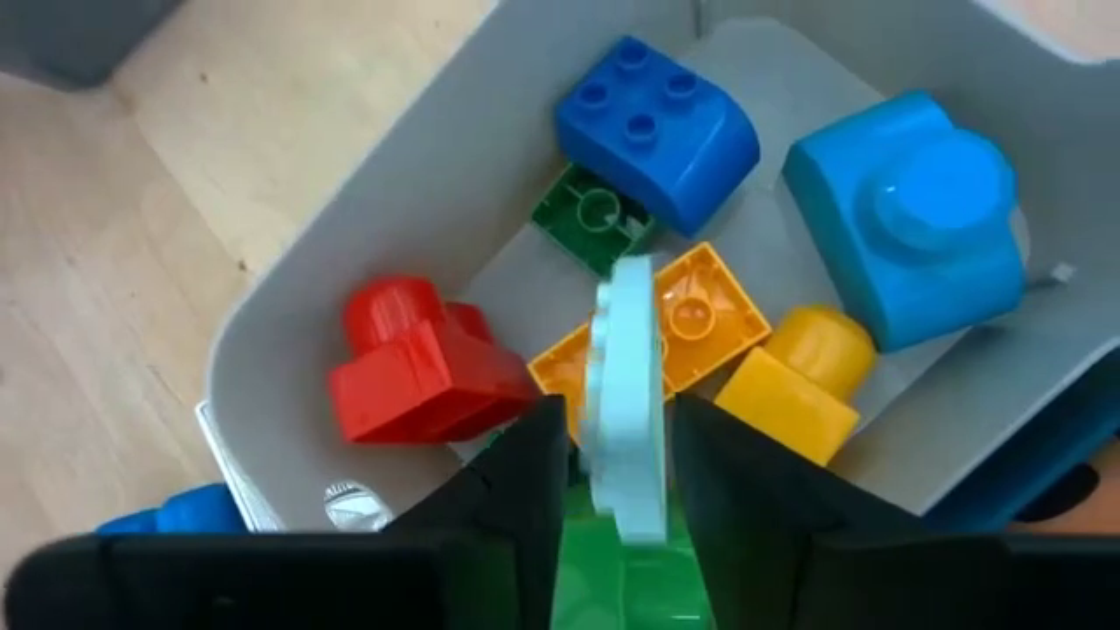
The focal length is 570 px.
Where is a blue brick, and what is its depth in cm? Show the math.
Location: (657, 119)
Edge pixels: (580, 81), (738, 186)
Apparent span = sqrt((738 - 580)^2 + (186 - 81)^2) = 190 px
True span ≈ 5.0 cm
Distance from the camera = focal length * true span / apparent span = 570 * 5.0 / 190 = 15.0 cm
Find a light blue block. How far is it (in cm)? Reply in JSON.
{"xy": [625, 378], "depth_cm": 9.2}
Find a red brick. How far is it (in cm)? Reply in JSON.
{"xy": [417, 378], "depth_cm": 13.1}
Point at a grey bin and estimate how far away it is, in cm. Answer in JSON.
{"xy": [308, 307], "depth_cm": 14.0}
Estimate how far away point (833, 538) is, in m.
0.055
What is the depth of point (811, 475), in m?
0.070
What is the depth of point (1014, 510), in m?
0.105
